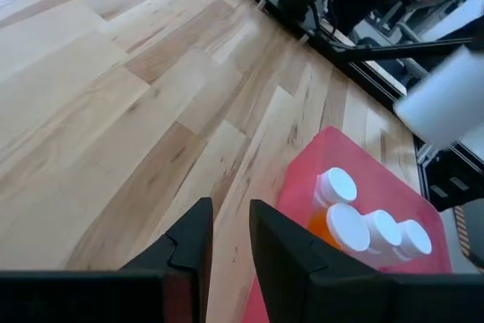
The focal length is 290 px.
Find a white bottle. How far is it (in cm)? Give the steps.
Position in the image: (336, 189)
Endpoints: (328, 169), (336, 202)
Size in the image = √((336 − 328)² + (202 − 169)²) = 34 px
Physical size ≈ 3.2 cm
Depth = focal length × physical size / size in the image = 290 × 3.2 / 34 = 27.3 cm
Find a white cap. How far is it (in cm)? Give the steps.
Position in the image: (346, 223)
Endpoints: (335, 204), (359, 251)
Size in the image = √((359 − 335)² + (251 − 204)²) = 53 px
Physical size ≈ 4.4 cm
Depth = focal length × physical size / size in the image = 290 × 4.4 / 53 = 24.1 cm
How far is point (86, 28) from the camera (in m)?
0.320
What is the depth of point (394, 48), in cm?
53.8
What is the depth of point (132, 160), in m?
0.266
